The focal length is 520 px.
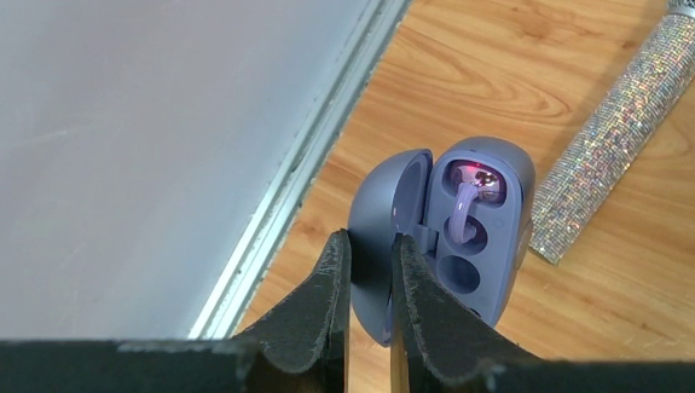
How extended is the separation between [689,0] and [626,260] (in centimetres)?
17.8

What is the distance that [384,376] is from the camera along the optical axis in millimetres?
379

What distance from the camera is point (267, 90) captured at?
1.419 feet

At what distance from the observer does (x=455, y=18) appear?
1.407 feet

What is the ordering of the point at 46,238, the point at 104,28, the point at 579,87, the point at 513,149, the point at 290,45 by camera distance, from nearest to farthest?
the point at 513,149, the point at 104,28, the point at 46,238, the point at 579,87, the point at 290,45

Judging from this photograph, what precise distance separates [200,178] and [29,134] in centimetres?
13.7

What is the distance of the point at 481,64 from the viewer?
0.41 metres

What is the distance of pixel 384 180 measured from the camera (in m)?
0.14

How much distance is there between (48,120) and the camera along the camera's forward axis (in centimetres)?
29.5

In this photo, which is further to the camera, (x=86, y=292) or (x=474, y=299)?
(x=86, y=292)

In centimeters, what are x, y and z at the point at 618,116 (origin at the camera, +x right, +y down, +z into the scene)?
(17.7, -5.2, 33.0)

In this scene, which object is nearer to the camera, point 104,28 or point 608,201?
point 104,28

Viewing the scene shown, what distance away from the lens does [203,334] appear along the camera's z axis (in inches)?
17.71

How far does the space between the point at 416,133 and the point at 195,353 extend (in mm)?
391

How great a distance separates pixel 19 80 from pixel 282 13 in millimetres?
198

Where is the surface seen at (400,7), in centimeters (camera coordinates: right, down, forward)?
(4.8, -16.8, 45.8)

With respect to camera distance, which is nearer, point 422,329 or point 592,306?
point 422,329

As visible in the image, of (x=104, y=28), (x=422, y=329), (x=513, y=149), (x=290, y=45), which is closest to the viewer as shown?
(x=422, y=329)

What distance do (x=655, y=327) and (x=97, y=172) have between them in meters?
0.37

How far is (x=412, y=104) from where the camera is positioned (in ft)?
1.39

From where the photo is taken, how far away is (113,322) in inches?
15.86

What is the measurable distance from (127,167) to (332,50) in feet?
0.70

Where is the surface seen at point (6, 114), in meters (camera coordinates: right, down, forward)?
(-0.174, -0.042, 0.275)
